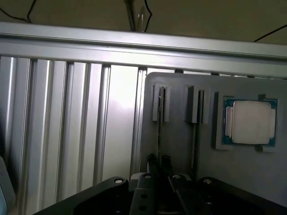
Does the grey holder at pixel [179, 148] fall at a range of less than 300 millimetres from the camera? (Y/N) Y
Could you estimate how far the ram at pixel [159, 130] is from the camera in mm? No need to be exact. The ram at pixel [159, 130] sits about 178 millimetres away.
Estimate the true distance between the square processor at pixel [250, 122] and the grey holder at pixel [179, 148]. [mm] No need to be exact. I'd say 72 millimetres.
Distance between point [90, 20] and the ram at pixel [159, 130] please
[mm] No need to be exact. Roughly 1087 millimetres.
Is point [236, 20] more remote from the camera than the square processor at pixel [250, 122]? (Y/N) Y
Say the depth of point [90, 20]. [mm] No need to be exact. Roughly 1051 millimetres from the viewpoint.
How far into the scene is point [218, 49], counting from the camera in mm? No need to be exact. Looks like 190 millimetres.
